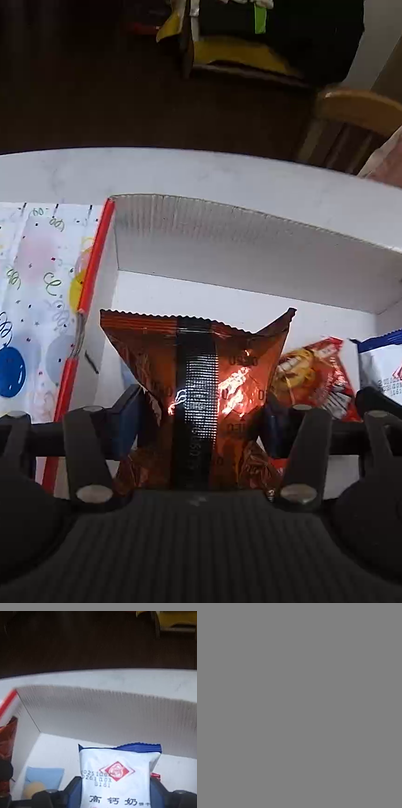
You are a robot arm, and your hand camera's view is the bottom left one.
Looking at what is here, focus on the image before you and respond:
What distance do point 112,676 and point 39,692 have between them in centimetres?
18.5

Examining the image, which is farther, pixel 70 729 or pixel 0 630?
pixel 0 630

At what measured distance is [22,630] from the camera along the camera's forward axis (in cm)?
265.9

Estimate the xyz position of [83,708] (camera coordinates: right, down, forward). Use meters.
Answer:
(-0.020, -0.001, 0.296)

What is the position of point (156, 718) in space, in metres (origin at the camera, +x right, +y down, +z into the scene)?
(0.068, 0.010, 0.257)

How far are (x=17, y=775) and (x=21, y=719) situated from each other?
0.292 ft

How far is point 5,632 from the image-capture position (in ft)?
9.046

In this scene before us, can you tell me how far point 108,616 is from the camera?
7.737 feet

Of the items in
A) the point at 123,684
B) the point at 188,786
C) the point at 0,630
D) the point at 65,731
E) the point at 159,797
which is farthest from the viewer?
the point at 0,630

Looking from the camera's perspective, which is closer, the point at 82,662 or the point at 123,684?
the point at 123,684

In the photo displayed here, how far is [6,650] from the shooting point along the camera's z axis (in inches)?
93.10

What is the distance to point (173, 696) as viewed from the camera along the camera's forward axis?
1.249 feet

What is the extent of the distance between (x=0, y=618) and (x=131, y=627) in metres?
1.869

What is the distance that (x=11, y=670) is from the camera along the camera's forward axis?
2.006 m

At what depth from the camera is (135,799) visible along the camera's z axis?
0.422 feet

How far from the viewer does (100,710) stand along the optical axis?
0.286 meters

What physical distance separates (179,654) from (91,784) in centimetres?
168.3

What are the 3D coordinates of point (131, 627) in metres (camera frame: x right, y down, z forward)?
(0.305, -0.796, 2.052)

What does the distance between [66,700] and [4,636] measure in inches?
112.21

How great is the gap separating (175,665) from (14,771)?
4.817ft

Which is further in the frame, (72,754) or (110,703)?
(72,754)

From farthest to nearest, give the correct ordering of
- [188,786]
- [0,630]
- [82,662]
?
[0,630]
[82,662]
[188,786]

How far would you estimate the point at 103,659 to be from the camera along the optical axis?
1774mm
